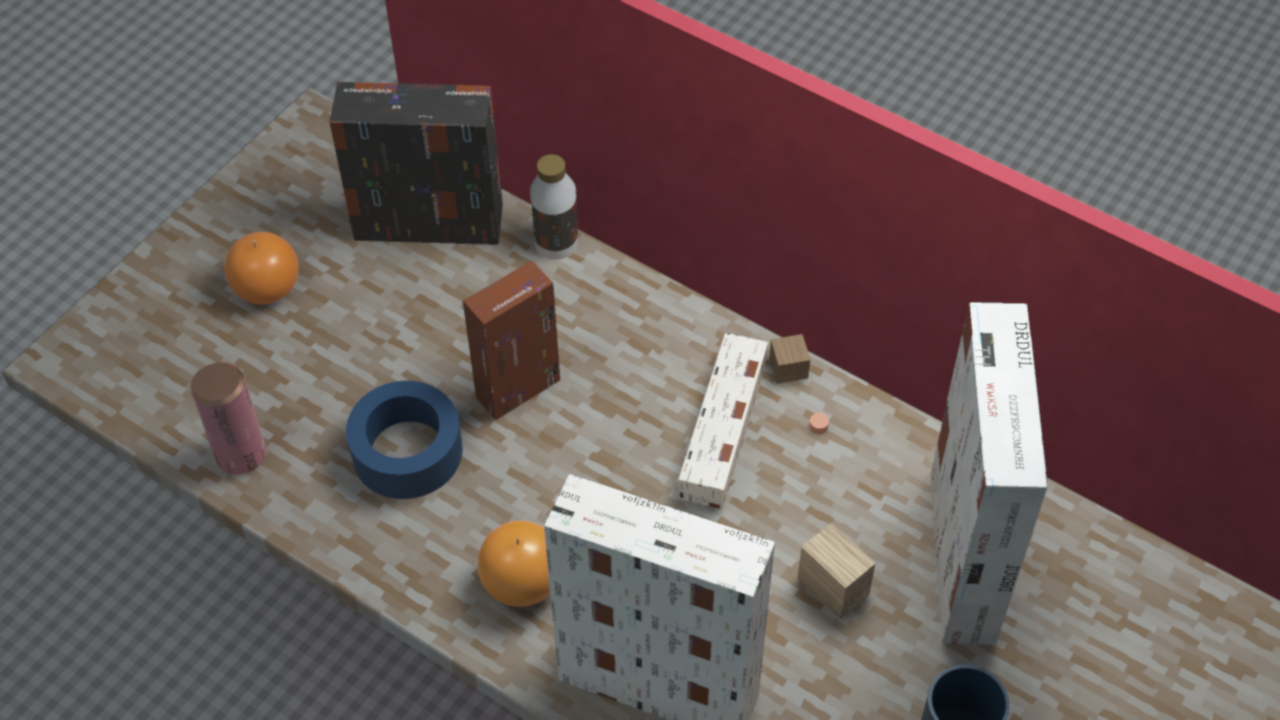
- Compute the norm of the vector from the cube at (789, 359) to the box at (513, 339).
- ~0.30 meters.
- What's the as-the-crow-flies distance from pixel (259, 235) to the cap at (819, 423)?
- ~0.64 meters.
- delta depth pixel (1095, 149) vs the cap at (819, 423)?
- ~1.16 meters.
